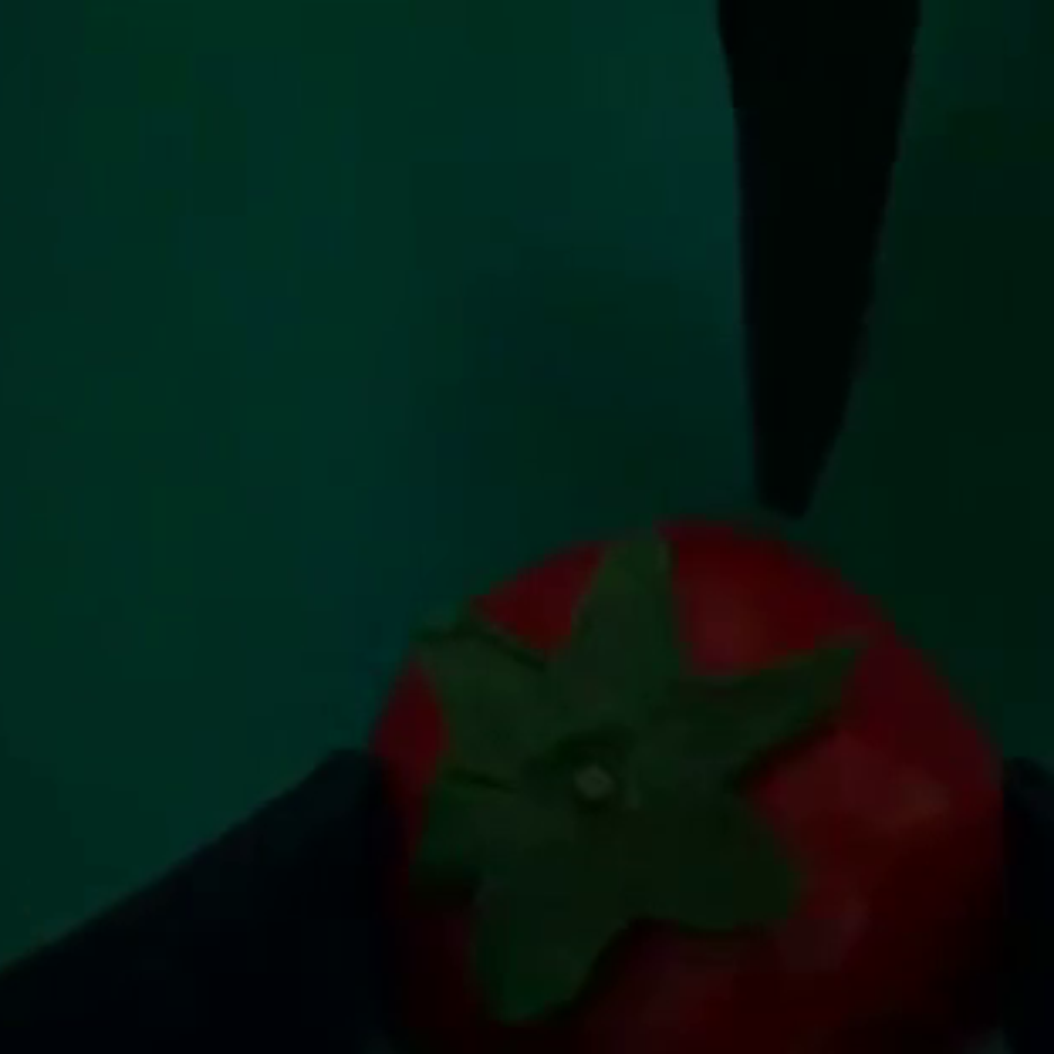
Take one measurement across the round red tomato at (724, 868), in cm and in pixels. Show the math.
Physical span ≈ 5.0 cm
Edge pixels: (407, 868), (998, 868)
Span in the image = 998 - 407 = 591 px
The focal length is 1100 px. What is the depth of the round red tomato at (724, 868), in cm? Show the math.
Distance from the camera = focal length * physical span / span in the image = 1100 * 5.0 / 591 = 9.3 cm
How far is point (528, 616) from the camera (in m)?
0.102
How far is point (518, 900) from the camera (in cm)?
9.0
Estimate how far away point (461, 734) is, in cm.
9.7
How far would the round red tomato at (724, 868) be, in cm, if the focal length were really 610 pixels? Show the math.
Distance from the camera = focal length * physical span / span in the image = 610 * 5.0 / 591 = 5.2 cm
